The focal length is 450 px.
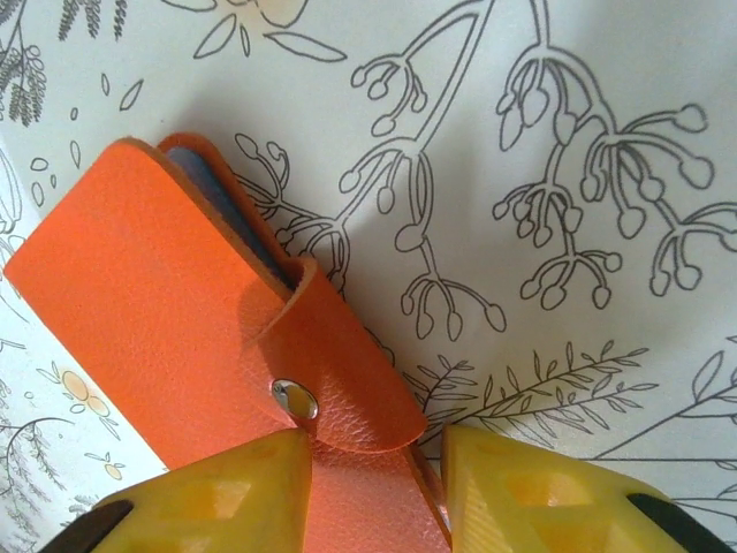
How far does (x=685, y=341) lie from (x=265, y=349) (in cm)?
6.5

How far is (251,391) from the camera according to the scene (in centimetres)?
8.3

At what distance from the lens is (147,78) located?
7.9cm

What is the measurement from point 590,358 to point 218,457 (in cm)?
6.4

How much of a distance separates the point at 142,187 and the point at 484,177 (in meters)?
0.057

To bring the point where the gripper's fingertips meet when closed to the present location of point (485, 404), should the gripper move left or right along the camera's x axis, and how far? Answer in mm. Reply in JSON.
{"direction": "right", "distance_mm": 20}

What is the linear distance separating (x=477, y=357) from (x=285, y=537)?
1.68 inches

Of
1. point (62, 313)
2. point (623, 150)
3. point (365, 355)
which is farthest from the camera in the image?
point (62, 313)

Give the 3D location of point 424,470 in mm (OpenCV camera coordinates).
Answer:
(11, 41, 95)

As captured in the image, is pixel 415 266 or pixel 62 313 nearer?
pixel 415 266

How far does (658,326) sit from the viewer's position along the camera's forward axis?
0.065 metres

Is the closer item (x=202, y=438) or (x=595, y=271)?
(x=595, y=271)

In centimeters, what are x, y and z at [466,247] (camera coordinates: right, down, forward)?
(1.5, -0.5, 7.1)

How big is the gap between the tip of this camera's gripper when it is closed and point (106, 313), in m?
0.064

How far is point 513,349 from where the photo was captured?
0.076m

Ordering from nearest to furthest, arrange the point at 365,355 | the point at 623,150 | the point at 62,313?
1. the point at 623,150
2. the point at 365,355
3. the point at 62,313

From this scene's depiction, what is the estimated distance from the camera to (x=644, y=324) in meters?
0.066

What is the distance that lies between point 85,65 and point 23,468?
20.7 centimetres

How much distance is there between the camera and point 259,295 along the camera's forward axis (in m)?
0.078

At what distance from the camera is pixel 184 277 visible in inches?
3.22

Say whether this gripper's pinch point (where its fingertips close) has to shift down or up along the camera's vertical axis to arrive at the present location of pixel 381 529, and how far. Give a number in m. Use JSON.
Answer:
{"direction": "down", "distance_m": 0.019}

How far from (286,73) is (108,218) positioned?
1.69 inches

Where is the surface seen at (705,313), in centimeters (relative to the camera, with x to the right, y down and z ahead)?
(4.6, 0.5, 6.2)

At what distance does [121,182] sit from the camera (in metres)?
0.077

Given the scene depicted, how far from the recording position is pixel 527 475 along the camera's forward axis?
0.232ft

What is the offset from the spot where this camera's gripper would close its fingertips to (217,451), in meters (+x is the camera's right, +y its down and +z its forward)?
(-0.037, 0.004, 0.009)

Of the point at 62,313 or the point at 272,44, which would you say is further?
the point at 62,313
